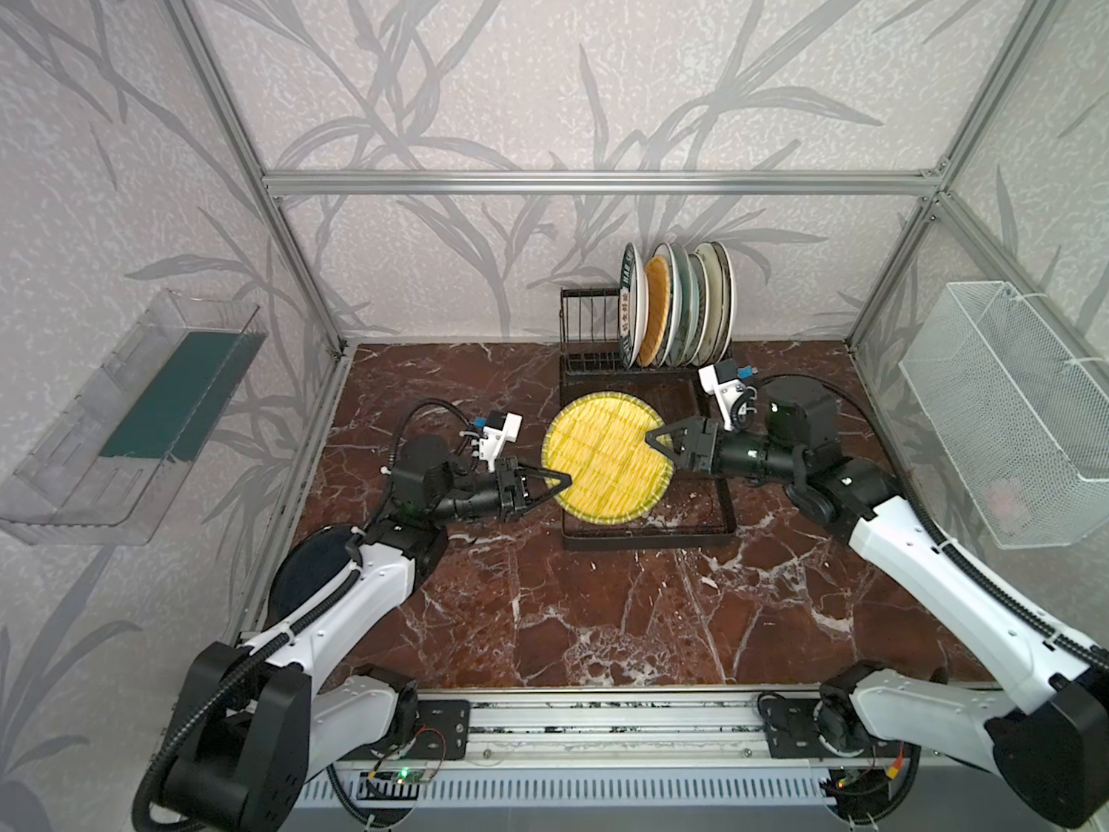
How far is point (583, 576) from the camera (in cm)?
90.6
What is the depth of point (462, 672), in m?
0.812
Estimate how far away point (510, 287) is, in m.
1.184
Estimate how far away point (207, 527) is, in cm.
86.3
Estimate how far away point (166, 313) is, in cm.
77.8
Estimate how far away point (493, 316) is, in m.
1.244
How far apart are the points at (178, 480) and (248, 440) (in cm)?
36.4
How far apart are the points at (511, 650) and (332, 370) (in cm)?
77.3
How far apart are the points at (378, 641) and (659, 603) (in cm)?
44.3
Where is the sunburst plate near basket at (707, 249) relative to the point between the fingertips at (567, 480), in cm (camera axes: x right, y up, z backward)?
21.7, 34.3, -10.5
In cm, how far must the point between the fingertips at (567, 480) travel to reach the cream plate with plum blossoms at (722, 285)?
35.9
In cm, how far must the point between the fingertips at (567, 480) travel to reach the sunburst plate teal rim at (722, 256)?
40.3
